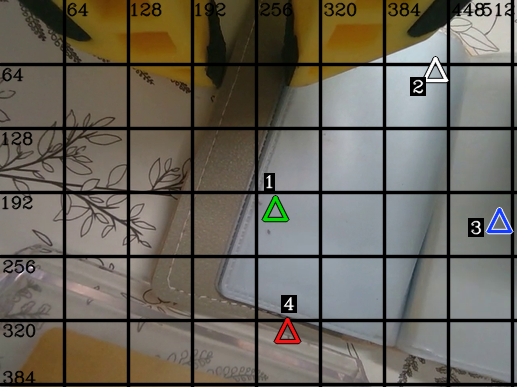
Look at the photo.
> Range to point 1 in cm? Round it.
Roughly 8 centimeters.
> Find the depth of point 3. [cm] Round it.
Roughly 10 centimeters.
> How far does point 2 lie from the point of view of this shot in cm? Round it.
Roughly 10 centimeters.
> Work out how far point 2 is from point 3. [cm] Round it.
Roughly 5 centimeters.
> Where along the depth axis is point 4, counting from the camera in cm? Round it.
Roughly 10 centimeters.
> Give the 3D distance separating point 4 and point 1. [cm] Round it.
Roughly 4 centimeters.
